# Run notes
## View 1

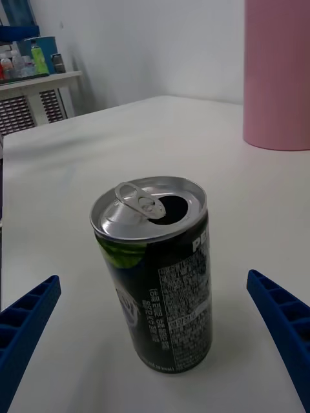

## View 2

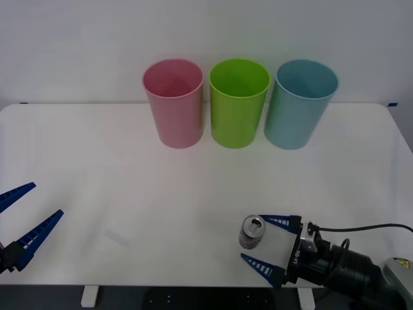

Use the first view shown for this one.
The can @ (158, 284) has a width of 46 mm.
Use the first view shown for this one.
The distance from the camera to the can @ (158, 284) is 103 mm.
